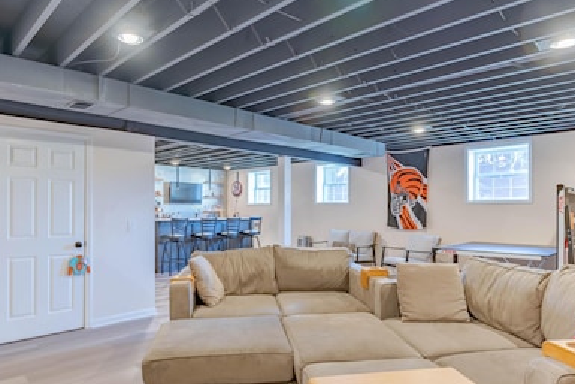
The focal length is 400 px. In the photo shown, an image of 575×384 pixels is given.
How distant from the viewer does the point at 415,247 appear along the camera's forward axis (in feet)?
23.5

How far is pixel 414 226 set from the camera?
24.5 feet

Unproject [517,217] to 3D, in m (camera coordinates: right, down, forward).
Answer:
(3.63, 0.42, 6.43)

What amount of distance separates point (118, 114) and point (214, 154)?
4517mm

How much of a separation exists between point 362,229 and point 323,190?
138 cm

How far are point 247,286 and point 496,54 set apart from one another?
283 cm

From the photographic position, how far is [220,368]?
219cm

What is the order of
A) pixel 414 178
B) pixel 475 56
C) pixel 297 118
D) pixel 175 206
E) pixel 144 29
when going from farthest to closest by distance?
pixel 175 206 > pixel 414 178 > pixel 297 118 > pixel 475 56 > pixel 144 29

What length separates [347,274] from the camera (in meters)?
3.76

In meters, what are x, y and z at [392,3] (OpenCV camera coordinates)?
(0.64, -1.15, 2.55)

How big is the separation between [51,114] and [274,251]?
262 cm

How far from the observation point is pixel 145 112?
13.1 ft

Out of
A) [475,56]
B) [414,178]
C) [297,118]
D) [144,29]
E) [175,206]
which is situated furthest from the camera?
[175,206]

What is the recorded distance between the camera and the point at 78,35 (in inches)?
112

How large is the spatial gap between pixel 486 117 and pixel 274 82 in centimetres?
303

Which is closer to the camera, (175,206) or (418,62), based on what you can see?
(418,62)

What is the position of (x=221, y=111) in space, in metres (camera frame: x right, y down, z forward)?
(-0.75, -0.91, 4.58)

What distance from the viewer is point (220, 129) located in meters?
4.78

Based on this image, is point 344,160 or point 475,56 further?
point 344,160

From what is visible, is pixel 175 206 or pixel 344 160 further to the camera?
pixel 175 206

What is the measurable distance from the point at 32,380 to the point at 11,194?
178 centimetres

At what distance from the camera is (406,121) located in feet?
18.3

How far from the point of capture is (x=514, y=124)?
5.72 metres
